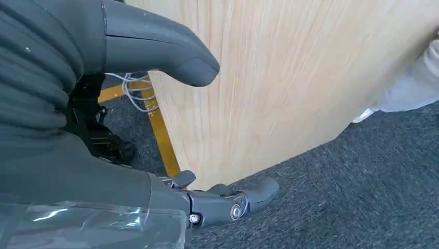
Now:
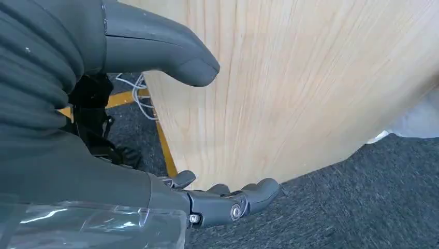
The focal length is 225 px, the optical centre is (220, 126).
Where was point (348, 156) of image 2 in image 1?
[336, 136]
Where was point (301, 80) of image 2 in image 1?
[287, 56]
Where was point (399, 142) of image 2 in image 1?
[383, 120]
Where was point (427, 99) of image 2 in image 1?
[406, 74]
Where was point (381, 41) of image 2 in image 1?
[360, 15]
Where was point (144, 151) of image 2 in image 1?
[138, 143]
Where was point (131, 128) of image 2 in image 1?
[123, 122]
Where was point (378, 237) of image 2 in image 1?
[367, 209]
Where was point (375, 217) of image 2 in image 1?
[364, 191]
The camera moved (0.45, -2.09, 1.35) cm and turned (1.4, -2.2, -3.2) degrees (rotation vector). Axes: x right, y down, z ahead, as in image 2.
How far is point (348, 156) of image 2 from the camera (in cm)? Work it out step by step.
Match in image 1: (336, 136)
Lens distortion: small
Without the rotation = (336, 136) rotated by (-1.4, 2.2, 3.2) degrees = (346, 149)
Parallax in y = 149 - 156 = -7 px, too small to triangulate
Estimated depth ≈ 60.7 cm
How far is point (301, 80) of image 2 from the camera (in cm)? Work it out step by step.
Match in image 1: (287, 56)
Lens distortion: small
Without the rotation = (287, 56) rotated by (-1.4, 2.2, 3.2) degrees = (300, 65)
Parallax in y = 65 - 80 = -15 px
Pixels from centre = 65 - 126 = -61 px
Depth = (focal length × move down - pixels from centre × move ahead) / parallax = (225 × (-2.09) - (-61) × 1.35) / (-15) = (-470.25 - (-82.35)) / (-15) = -387.9 / (-15) = 25.9 cm
